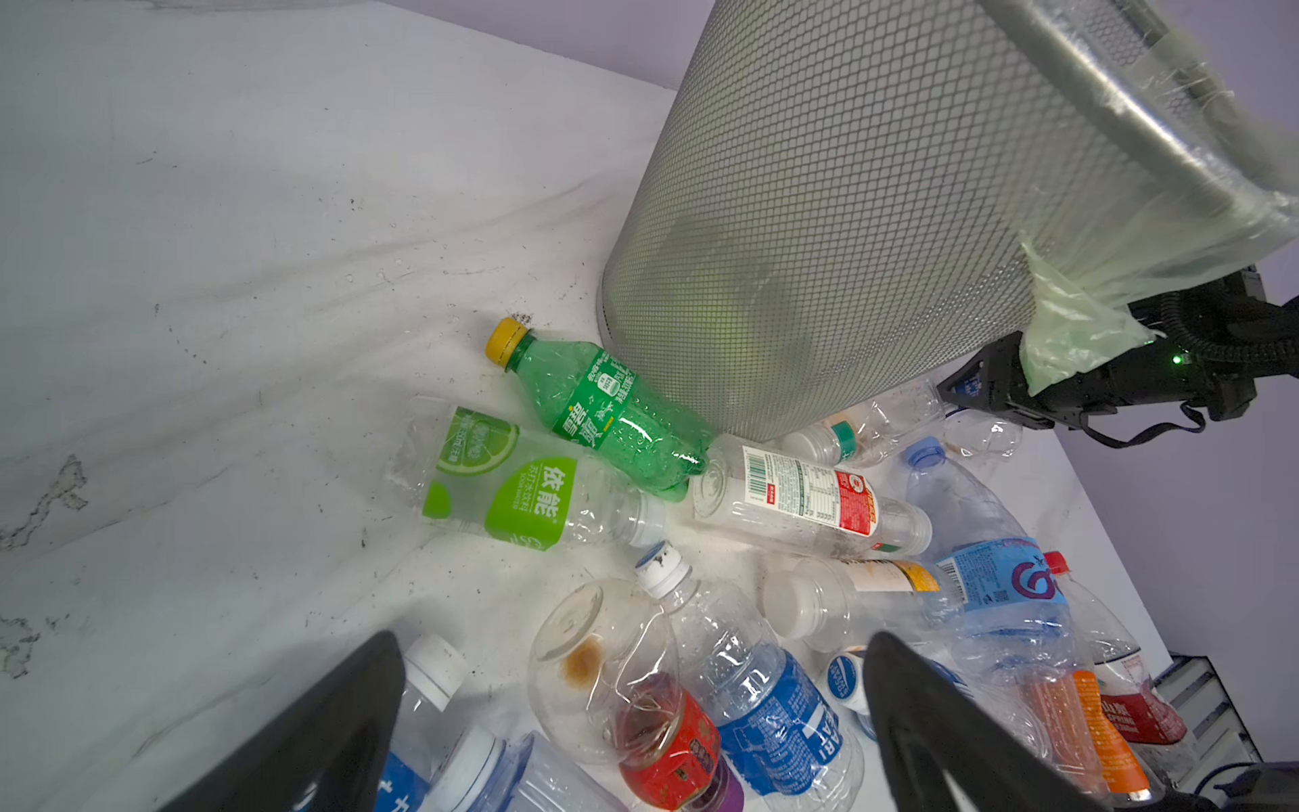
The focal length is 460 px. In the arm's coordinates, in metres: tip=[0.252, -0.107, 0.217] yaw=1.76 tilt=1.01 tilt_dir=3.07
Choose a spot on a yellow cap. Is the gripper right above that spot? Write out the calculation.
Yellow cap: pixel (507, 333)
Where the gripper would land: (495, 664)
Offset right in the picture ≈ -0.023 m (measured in the arm's xy plane; from this camera angle, the point appears right of the landing spot)
Offset up in the picture ≈ 0.173 m
Picture right, in the arm's axes = (cos(yaw), sin(yaw)) = (cos(1.76), sin(1.76)) = (-0.188, 0.982)
Picture up, in the arm's axes = (-sin(yaw), cos(yaw)) = (-0.982, -0.188)
Move = offset right × picture right + offset up × picture up = -0.023 × (-0.188, 0.982) + 0.173 × (-0.982, -0.188) = (-0.166, -0.055) m
Goal = tip + move = (0.252, -0.107) + (-0.166, -0.055) = (0.086, -0.162) m
Length of the move = √((-0.166)² + (-0.055)²) = 0.175 m
Lined up (within 0.02 m)? 0.175 ≥ 0.02, so no
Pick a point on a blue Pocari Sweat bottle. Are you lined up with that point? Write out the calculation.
Blue Pocari Sweat bottle: pixel (1012, 641)
Where the gripper would land: (495, 664)
Offset right in the picture ≈ 0.352 m
Offset up in the picture ≈ 0.010 m
Picture right, in the arm's axes = (cos(yaw), sin(yaw)) = (cos(1.76), sin(1.76)) = (-0.188, 0.982)
Picture up, in the arm's axes = (-sin(yaw), cos(yaw)) = (-0.982, -0.188)
Move = offset right × picture right + offset up × picture up = 0.352 × (-0.188, 0.982) + 0.010 × (-0.982, -0.188) = (-0.076, 0.344) m
Goal = tip + move = (0.252, -0.107) + (-0.076, 0.344) = (0.176, 0.237) m
Length of the move = √((-0.076)² + 0.344²) = 0.352 m
Lined up (within 0.02 m)? 0.352 ≥ 0.02, so no
